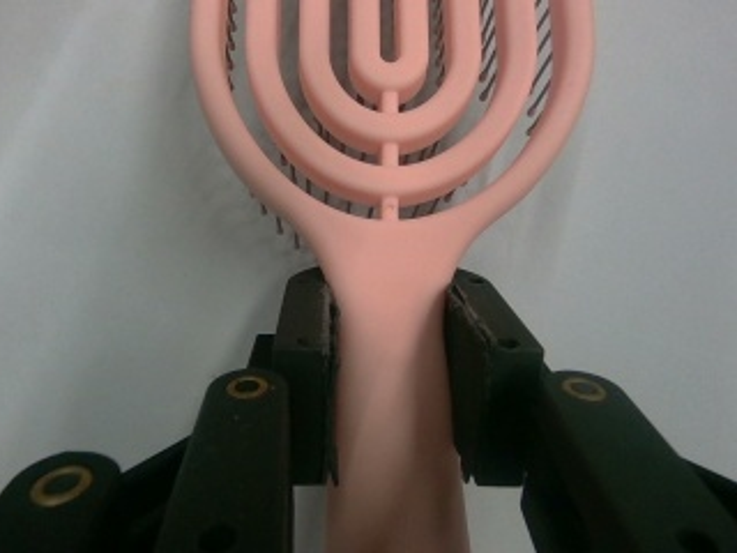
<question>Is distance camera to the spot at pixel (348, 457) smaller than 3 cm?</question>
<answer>no</answer>
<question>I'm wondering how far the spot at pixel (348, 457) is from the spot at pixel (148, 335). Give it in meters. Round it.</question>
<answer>Looks like 0.06 m.</answer>
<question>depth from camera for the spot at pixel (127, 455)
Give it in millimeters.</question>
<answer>It's 105 mm away.</answer>
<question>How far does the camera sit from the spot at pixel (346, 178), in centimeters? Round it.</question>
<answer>The spot at pixel (346, 178) sits about 8 cm away.</answer>
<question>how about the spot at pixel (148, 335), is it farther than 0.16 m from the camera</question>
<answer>no</answer>
